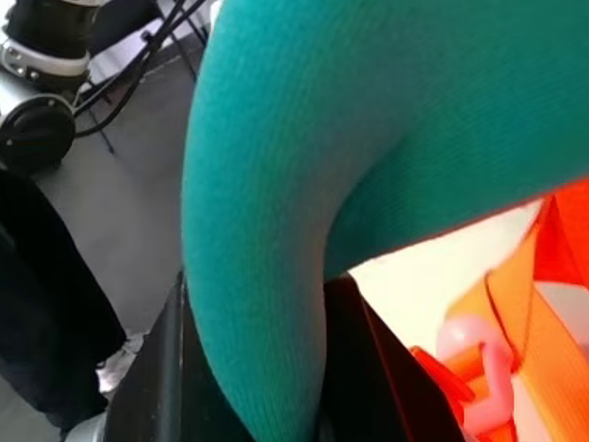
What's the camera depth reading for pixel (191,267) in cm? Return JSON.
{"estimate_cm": 6.0}
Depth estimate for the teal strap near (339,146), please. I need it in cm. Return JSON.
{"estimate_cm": 5.9}
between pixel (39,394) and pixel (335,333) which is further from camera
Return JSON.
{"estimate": "pixel (39,394)"}
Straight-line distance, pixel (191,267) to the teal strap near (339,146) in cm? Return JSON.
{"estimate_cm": 1.9}
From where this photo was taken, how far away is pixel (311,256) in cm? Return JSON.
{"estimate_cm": 6.2}
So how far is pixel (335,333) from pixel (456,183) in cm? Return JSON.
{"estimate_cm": 2.1}
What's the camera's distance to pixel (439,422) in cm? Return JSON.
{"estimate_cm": 6.5}
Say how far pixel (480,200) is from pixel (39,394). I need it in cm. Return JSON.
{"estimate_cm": 95.4}
